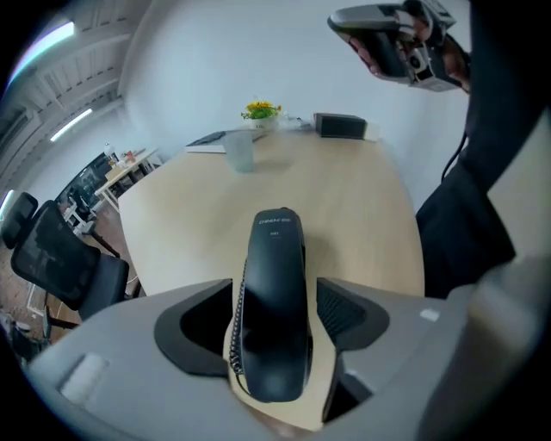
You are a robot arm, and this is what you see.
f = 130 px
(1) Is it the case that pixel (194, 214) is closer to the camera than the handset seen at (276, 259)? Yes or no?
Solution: No.
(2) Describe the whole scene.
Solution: A wide-angle view looks over a light wooden table in an office-like room with white walls, with grey gripper jaws around a black corded phone in the foreground. Farther back on the table are a cup, yellow flowers and a dark box. A black mesh chair stands to the left, and a person in dark clothes on the right holds up a handheld device.
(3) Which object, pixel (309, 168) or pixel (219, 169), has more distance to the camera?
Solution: pixel (219, 169)
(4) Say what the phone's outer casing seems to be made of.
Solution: black plastic
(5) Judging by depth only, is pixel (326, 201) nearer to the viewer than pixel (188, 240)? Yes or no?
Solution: No.
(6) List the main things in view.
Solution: telephone, table, cup, potted flowers, black box, office chair, person holding a gripper device
